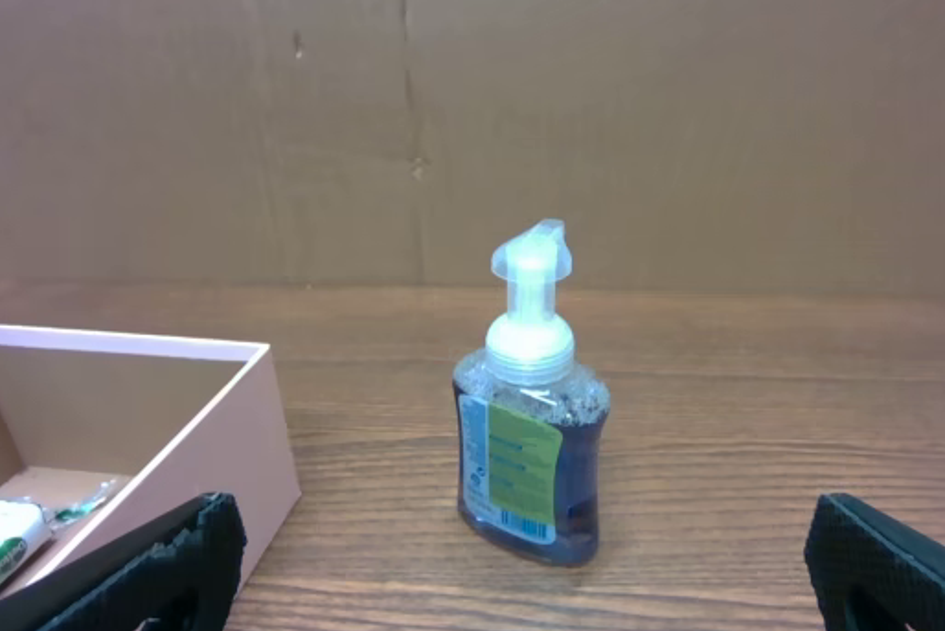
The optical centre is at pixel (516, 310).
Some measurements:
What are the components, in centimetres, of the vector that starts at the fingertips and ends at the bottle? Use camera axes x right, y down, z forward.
(0.7, 0.6, 18.1)
